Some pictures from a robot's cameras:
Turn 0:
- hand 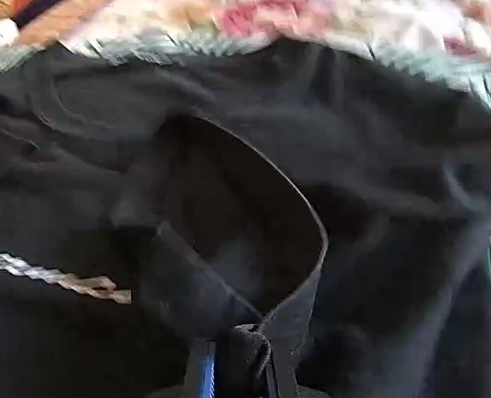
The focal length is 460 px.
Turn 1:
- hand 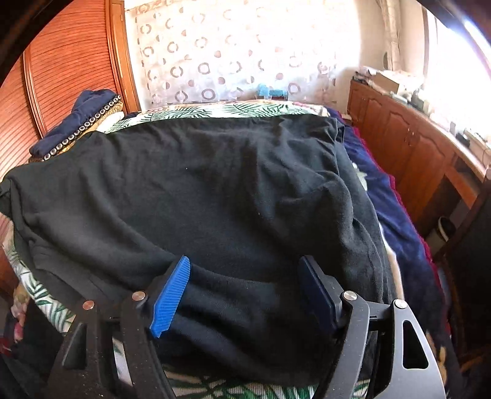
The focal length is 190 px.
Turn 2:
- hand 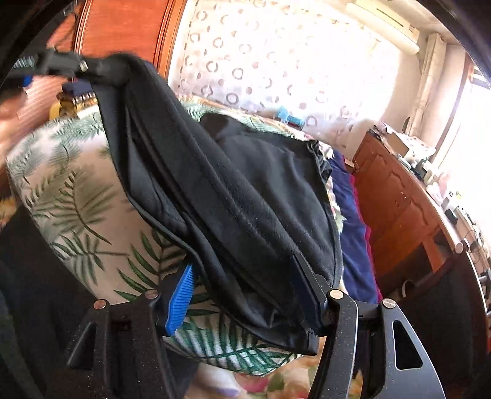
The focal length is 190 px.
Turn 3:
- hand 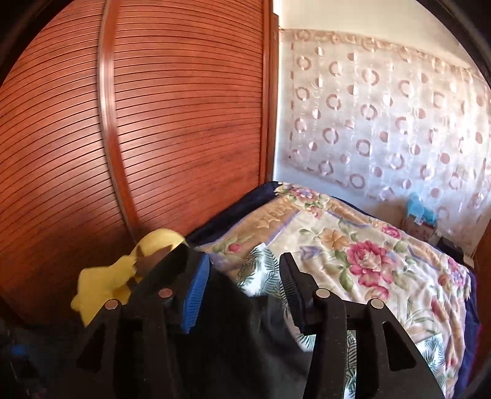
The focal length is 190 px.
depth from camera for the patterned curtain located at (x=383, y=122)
108.7 cm
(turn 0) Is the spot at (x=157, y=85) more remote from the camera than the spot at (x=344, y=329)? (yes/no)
Yes
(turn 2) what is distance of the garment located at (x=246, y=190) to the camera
10.9 cm
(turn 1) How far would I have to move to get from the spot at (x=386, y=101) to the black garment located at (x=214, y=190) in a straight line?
164.6 cm
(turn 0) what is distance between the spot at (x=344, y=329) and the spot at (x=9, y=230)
15.9 cm
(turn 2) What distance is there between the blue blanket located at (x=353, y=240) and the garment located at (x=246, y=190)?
65.7 cm
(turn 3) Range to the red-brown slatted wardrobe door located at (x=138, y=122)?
36.4 cm
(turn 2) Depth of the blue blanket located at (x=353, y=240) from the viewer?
62.0 cm
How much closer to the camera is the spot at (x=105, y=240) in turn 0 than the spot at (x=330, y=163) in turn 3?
135.9 cm
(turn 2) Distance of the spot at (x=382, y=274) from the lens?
102.4 cm
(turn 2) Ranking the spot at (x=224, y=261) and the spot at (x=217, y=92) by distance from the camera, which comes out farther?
The spot at (x=217, y=92)
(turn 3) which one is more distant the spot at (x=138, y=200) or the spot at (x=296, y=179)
The spot at (x=296, y=179)
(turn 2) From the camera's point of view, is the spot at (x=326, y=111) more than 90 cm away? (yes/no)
Yes
